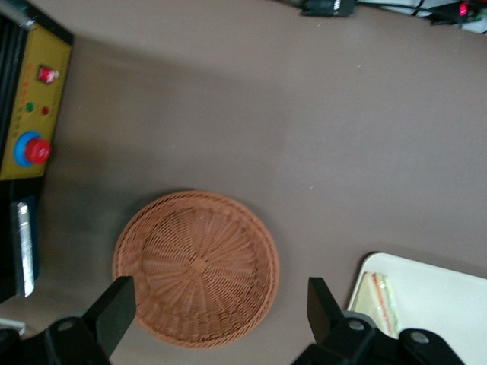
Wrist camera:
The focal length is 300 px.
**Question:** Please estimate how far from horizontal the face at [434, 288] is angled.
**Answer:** 0°

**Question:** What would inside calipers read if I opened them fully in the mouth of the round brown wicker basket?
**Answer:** 27.2 centimeters

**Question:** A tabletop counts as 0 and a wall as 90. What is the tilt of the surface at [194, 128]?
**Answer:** 0°

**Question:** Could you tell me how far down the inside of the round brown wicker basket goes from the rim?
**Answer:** 4.2 centimeters

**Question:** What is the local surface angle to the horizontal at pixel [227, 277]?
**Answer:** 1°

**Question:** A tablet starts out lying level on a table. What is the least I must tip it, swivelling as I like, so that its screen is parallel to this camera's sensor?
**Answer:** 7°

